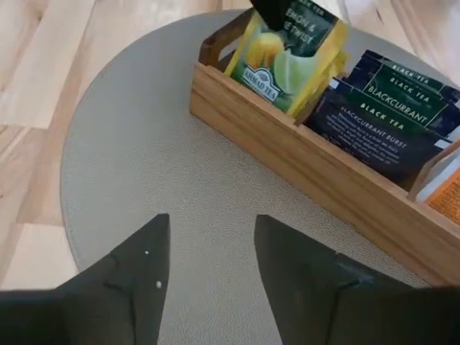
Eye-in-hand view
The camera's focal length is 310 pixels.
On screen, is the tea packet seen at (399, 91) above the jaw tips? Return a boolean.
True.
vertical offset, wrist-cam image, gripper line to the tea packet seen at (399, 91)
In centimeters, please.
In the end effector frame, the vertical misalignment between the approach axis and the tea packet seen at (399, 91) is 3.7 centimeters up.
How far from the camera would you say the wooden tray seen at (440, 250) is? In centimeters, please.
Seen from the camera, the wooden tray seen at (440, 250) lies at a depth of 17.8 centimeters.
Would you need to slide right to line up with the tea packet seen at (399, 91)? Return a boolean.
true
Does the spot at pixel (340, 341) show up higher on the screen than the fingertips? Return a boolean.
False.
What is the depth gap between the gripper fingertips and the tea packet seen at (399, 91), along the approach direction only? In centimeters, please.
Moving straight along its axis, the tool tip reaches the level of the tea packet seen at (399, 91) after 9.8 centimeters.
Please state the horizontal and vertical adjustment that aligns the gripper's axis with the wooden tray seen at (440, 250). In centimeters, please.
To center the wooden tray seen at (440, 250) on the tool axis, the gripper moves 13.6 centimeters right and 4.8 centimeters down.
